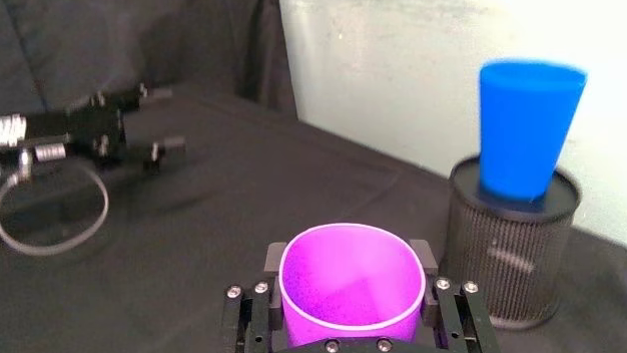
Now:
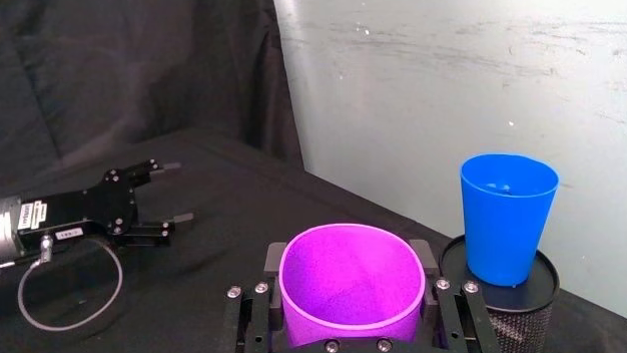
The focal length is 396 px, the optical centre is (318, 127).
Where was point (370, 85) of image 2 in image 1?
[370, 43]
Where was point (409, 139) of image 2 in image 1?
[408, 99]
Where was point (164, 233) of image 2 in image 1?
[154, 156]
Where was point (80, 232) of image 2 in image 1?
[62, 150]
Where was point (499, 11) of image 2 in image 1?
out of view
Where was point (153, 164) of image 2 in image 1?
[143, 90]
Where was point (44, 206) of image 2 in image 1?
[23, 120]
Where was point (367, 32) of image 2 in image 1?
out of view
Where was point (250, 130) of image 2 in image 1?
[245, 90]
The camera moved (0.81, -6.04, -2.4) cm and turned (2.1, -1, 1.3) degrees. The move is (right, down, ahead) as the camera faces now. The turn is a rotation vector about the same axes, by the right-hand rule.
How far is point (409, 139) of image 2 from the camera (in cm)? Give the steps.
Same point in image 1: (408, 99)
Lens distortion: small
With the camera's turn undone = (408, 99) rotated by (-2.1, 1, -1.3) degrees = (415, 111)
Disparity in y = 111 - 139 = -28 px
Pixels from centre = 111 - 127 = -16 px
Depth = (focal length · move down - pixels from centre · move ahead) / disparity = (396 · (-6.04) - (-16) · (-2.4)) / (-28) = (-2391.84 - 38.4) / (-28) = -2430.24 / (-28) = 86.8 cm
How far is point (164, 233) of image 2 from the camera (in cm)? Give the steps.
Same point in image 1: (154, 156)
Lens distortion: small
With the camera's turn undone = (154, 156) rotated by (-2.1, 1, -1.3) degrees = (162, 174)
Disparity in y = 174 - 233 = -59 px
Pixels from centre = 174 - 127 = 47 px
Depth = (focal length · move down - pixels from centre · move ahead) / disparity = (396 · (-6.04) - 47 · (-2.4)) / (-59) = (-2391.84 - (-112.8)) / (-59) = -2279.04 / (-59) = 38.6 cm
